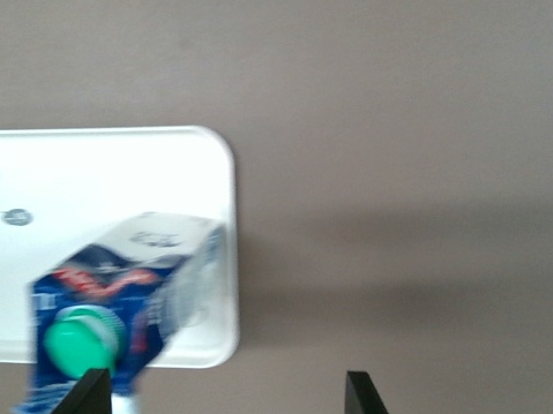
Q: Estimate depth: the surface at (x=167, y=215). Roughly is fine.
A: The camera is 39 centimeters from the surface at (x=167, y=215).
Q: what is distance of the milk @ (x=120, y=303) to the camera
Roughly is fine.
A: 22 centimeters from the camera.
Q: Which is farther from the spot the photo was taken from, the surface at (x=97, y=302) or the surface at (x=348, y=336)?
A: That would be the surface at (x=348, y=336).
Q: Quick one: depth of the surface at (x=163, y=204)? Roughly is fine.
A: Maybe 39 centimeters.
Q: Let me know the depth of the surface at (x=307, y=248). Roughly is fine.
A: Close to 40 centimeters.
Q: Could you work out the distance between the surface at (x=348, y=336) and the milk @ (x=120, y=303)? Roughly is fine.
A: roughly 25 centimeters
